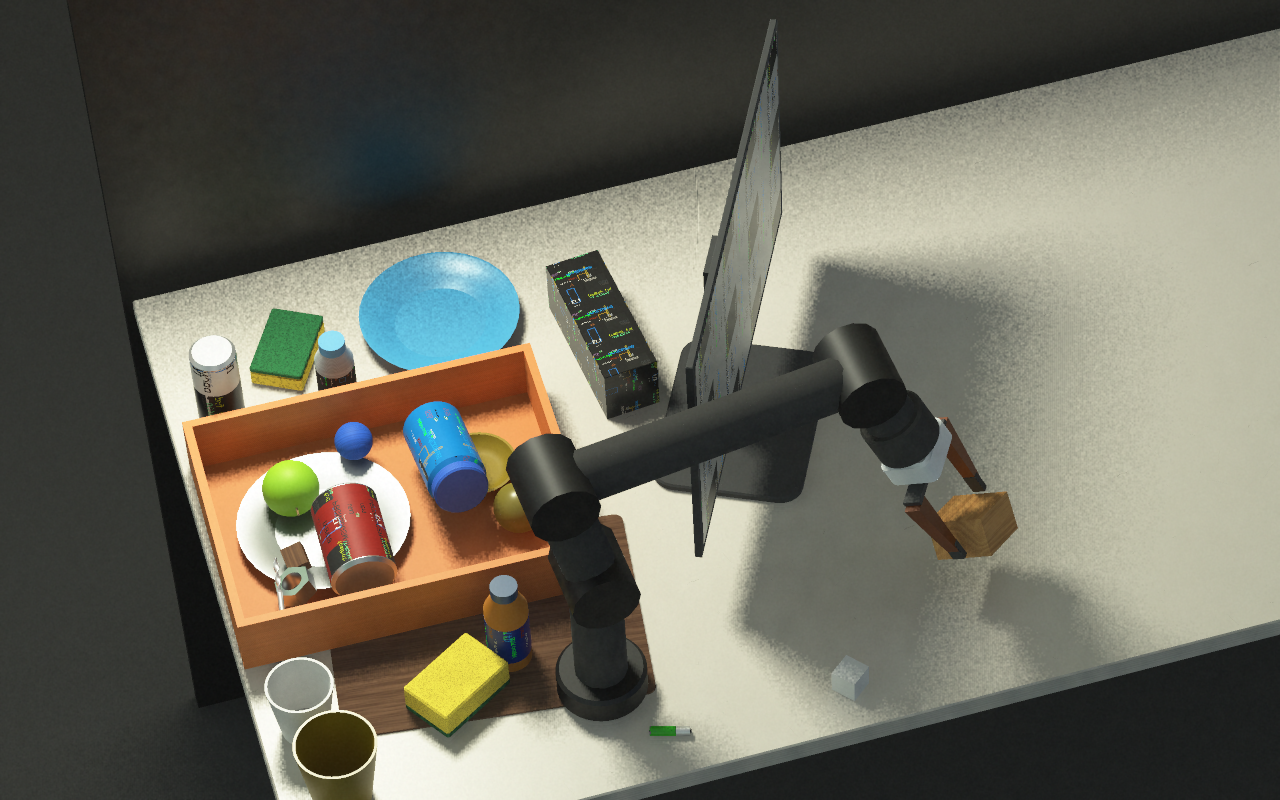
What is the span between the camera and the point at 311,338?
548.1cm

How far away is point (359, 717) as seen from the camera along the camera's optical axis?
16.564 feet

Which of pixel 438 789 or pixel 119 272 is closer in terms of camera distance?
pixel 438 789

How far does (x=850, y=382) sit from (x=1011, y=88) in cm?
85.5

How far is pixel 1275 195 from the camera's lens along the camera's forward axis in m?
5.60

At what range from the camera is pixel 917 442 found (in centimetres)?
504.7

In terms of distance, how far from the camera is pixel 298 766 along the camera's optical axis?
5.02 meters

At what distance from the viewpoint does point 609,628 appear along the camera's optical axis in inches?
199.03

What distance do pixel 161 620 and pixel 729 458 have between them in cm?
117.3

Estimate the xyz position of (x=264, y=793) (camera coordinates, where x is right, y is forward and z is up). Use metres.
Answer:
(-0.475, 6.075, -0.498)

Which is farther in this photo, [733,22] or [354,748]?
[733,22]

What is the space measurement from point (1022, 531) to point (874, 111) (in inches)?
25.12

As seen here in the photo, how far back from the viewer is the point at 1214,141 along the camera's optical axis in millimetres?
5659

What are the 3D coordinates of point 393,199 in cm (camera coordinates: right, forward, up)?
(-28.6, 556.0, 23.2)

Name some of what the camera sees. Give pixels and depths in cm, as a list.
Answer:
- plate (438, 310): 553.1 cm
- nut (302, 588): 521.8 cm

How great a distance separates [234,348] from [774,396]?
70.4 cm

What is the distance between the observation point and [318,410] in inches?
211.50
